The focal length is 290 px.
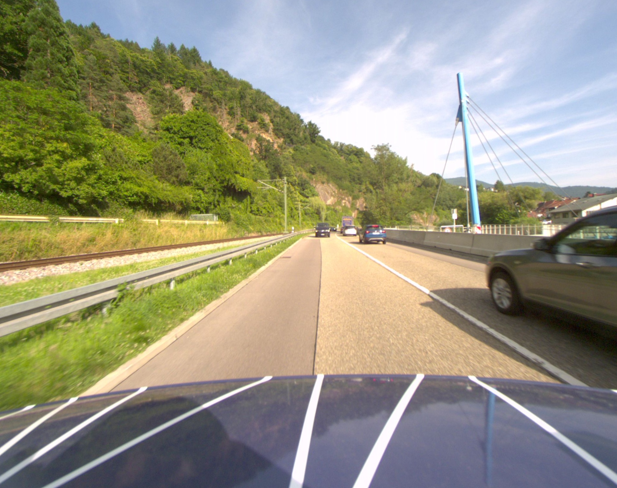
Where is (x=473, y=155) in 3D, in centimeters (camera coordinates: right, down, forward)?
(1605, -855, 2747)

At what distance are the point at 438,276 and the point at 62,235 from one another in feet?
60.6

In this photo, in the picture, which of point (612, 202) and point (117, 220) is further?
point (612, 202)

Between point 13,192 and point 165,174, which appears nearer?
point 13,192

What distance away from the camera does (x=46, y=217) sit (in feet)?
64.9

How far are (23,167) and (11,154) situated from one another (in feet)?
6.44

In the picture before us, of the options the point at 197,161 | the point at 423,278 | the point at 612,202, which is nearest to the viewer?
the point at 423,278

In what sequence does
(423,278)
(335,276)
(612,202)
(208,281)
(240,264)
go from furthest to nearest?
(612,202)
(240,264)
(335,276)
(423,278)
(208,281)

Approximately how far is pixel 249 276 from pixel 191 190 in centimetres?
3153

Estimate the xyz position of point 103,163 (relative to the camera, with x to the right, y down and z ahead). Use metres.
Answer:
(-18.26, -7.26, 26.86)

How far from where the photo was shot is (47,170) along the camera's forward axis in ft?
60.1

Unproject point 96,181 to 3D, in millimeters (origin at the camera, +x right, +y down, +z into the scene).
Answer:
(-16650, -4933, 23824)

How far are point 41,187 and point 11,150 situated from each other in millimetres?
2453

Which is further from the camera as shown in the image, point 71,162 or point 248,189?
point 248,189

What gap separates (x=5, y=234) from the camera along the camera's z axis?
14009 mm

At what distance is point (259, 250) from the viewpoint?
1684cm

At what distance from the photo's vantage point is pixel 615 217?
70.7 meters

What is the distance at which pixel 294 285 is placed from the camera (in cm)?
832

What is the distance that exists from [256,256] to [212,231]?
18670 mm

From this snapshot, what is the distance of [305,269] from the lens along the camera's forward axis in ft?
36.9

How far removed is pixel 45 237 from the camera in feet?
50.6

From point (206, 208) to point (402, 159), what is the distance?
34261 millimetres

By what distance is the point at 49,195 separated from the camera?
19785 millimetres
